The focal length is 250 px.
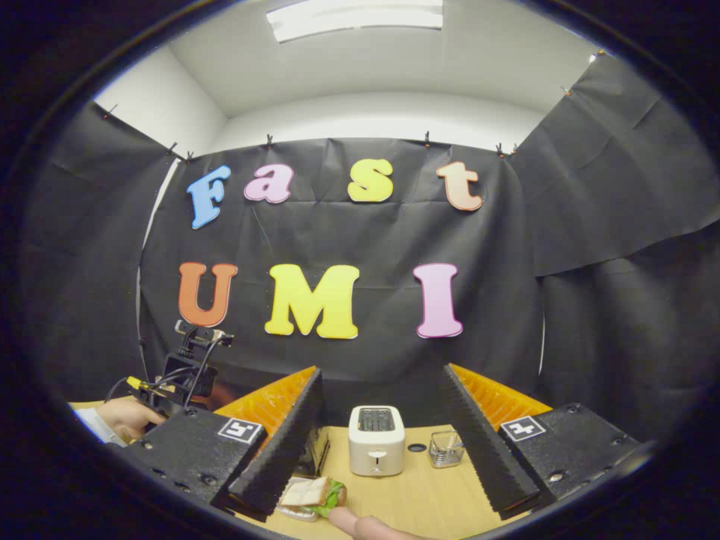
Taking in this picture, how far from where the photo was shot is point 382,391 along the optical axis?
761mm

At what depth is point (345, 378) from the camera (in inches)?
30.79

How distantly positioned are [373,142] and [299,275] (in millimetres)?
775

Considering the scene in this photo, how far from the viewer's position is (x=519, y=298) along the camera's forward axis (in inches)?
31.29

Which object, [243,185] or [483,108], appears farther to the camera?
[483,108]

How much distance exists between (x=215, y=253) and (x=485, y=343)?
3.885ft

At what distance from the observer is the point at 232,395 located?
1.700 feet

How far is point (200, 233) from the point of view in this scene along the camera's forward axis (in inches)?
36.94

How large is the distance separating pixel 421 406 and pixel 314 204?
1.00 metres

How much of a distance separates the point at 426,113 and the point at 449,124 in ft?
0.73

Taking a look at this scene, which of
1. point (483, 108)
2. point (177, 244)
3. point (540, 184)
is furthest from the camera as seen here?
point (483, 108)

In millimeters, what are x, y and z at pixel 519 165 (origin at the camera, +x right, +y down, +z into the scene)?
(785, -604, 897)

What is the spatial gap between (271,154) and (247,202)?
1.034ft

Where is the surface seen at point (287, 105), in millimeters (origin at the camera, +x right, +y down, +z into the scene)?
(-718, -1783, 1695)

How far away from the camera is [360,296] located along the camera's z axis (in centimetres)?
86.0

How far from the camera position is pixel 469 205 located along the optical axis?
2.946 ft

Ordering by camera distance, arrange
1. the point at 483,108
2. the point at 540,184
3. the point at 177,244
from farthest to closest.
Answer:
the point at 483,108 > the point at 177,244 > the point at 540,184

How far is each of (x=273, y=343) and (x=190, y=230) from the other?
737 millimetres

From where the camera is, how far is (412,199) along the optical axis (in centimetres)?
93.2

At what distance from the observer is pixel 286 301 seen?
873mm

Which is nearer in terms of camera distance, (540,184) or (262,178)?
(540,184)

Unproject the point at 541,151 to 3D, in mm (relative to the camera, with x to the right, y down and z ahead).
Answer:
(786, -604, 703)
